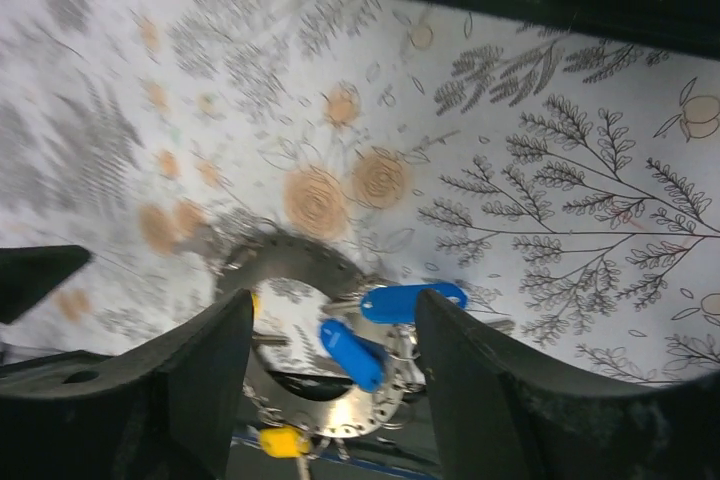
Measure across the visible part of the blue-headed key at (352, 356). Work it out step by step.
Real size: about 4.8 cm
Opposite edges: (321, 324), (380, 385)
Size in pixels = sqrt((380 - 321)^2 + (385 - 324)^2) = 85 px
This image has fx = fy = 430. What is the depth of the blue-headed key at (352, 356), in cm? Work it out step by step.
Distance from the camera = focal length * real size / size in pixels = 430 * 4.8 / 85 = 24.3 cm
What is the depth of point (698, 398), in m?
0.04
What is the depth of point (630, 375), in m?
0.18
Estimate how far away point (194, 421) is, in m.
0.09
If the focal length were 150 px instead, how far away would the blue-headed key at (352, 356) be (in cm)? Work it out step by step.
Distance from the camera = focal length * real size / size in pixels = 150 * 4.8 / 85 = 8.5 cm
